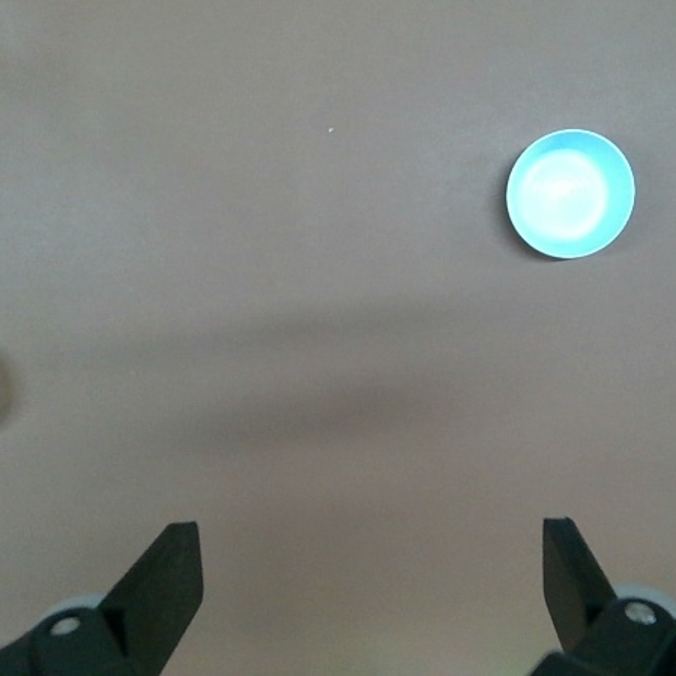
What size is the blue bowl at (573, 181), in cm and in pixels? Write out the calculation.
Actual span ≈ 12.0 cm
Opposite edges: (525, 239), (616, 148)
Apparent span = √((616 - 525)² + (239 - 148)²) = 129 px
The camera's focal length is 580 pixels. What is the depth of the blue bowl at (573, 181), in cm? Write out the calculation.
Depth = focal length × actual span / apparent span = 580 × 12.0 / 129 = 54.0 cm
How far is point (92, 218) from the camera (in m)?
0.62
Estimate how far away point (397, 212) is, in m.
0.60
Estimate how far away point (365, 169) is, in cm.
59.6
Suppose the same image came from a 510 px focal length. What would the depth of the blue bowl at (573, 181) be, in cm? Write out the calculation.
Depth = focal length × actual span / apparent span = 510 × 12.0 / 129 = 47.4 cm
